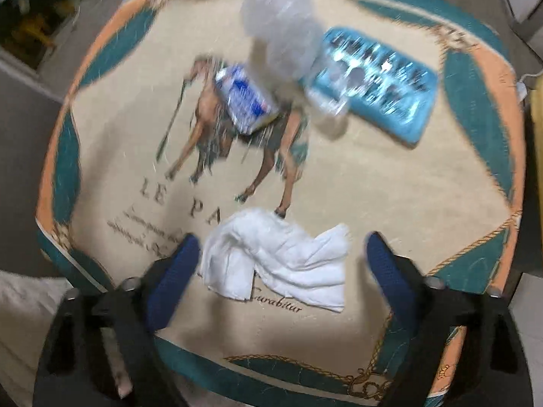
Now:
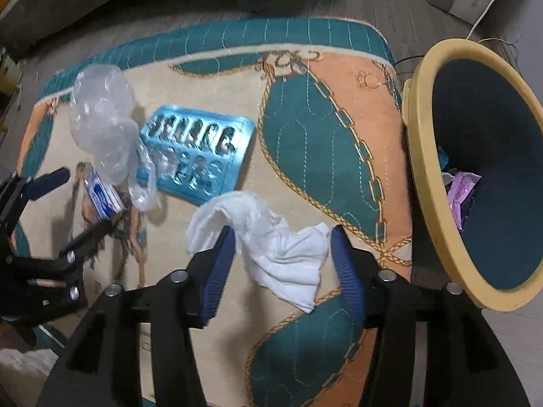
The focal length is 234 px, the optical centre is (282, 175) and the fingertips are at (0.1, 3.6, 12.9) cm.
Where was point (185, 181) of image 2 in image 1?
[375, 103]
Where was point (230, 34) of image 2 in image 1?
out of view
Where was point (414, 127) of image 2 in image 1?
[540, 126]
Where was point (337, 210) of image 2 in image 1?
[492, 170]
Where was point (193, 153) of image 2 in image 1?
[387, 80]
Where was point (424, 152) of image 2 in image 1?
out of view
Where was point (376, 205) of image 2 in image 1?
[511, 175]
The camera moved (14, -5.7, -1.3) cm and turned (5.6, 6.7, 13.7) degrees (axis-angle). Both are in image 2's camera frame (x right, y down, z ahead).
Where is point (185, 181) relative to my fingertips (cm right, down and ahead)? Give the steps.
Match in image 1: (375, 103)
Lens distortion: too large to triangulate
Estimated depth ≈ 16.1 cm
Right of the camera ≈ -7.1 cm
Down from the camera ≈ 0.4 cm
Offset = (right, down, depth) - fingertips = (-7.1, 0.4, 16.1) - (0.1, 3.6, 12.9) = (-7.2, -3.2, 3.2) cm
Between the fingers? no
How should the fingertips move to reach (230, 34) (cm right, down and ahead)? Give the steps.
Match in image 1: out of view, so can't triangulate
Estimated depth ≈ 18.7 cm
Right of the camera ≈ -5.0 cm
Down from the camera ≈ -13.4 cm
Offset = (right, down, depth) - fingertips = (-5.0, -13.4, 18.7) - (0.1, 3.6, 12.9) = (-5.1, -17.0, 5.8) cm
Between the fingers? no
